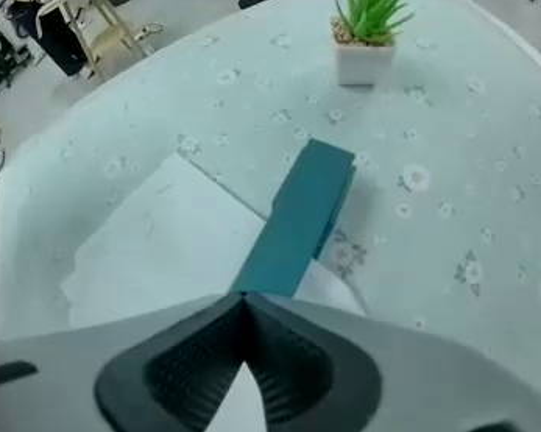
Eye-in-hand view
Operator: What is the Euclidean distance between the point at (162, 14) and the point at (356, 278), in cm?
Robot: I'd say 266.5 centimeters.
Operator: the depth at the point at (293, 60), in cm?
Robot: Maybe 20.6 centimeters.
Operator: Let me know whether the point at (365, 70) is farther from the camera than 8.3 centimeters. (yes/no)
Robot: yes
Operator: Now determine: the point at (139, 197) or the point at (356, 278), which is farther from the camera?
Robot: Farther: the point at (139, 197)
